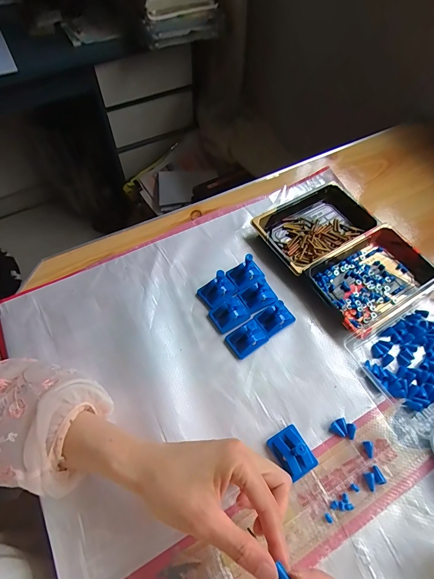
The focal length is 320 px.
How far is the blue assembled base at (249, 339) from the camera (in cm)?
38.6
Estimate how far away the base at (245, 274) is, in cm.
41.7
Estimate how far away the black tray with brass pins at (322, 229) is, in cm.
46.9
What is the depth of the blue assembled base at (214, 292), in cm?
40.1
